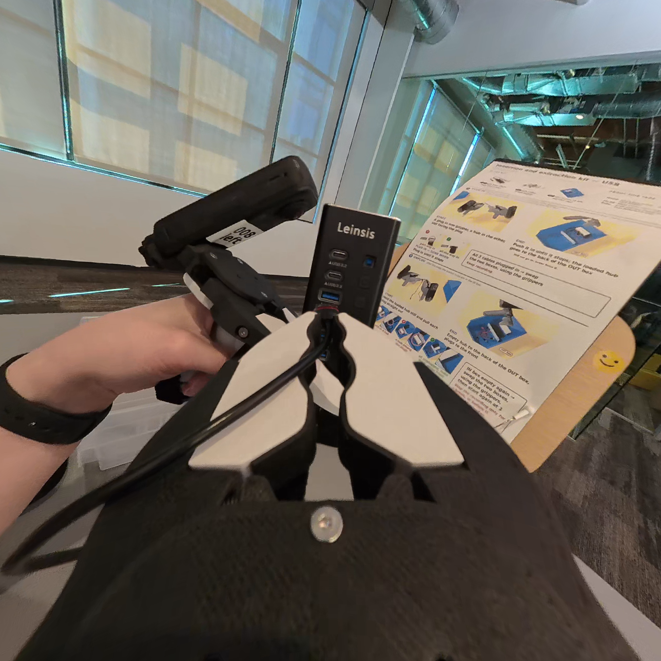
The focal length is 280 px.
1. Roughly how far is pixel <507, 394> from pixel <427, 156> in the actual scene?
approx. 4.95 meters
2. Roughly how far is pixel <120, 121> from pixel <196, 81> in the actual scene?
approx. 0.67 meters
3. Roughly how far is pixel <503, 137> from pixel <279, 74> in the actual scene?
approx. 4.44 meters
